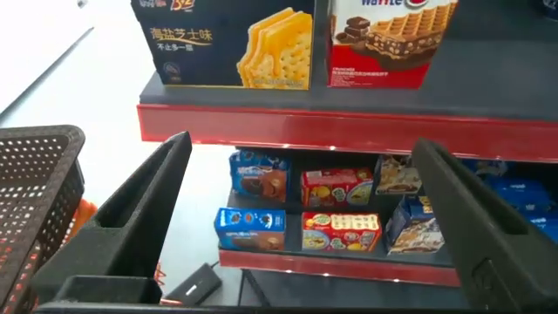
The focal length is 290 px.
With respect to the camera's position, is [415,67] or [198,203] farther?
[198,203]

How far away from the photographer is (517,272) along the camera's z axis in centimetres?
6.9

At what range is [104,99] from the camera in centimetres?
171.0

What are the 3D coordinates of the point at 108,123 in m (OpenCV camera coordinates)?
(-0.953, -0.211, 1.587)

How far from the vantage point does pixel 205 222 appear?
1.181 metres

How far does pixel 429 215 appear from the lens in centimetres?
46.4

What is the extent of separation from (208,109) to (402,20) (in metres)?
0.186

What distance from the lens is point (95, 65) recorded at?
75.26 inches

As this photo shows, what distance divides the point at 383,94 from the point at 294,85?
8.7 cm

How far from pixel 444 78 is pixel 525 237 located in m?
0.259

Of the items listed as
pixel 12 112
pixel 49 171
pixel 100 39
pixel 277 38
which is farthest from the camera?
pixel 100 39

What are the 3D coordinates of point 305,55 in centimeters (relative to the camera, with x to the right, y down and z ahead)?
(2.4, -9.5, 25.6)

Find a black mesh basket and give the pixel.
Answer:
[36,201]

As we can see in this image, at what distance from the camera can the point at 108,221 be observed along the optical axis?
82mm

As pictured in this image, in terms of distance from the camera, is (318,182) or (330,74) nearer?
(330,74)

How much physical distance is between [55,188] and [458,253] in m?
0.346

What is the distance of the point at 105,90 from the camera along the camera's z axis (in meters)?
1.760

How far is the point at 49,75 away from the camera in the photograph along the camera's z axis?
1.853 metres
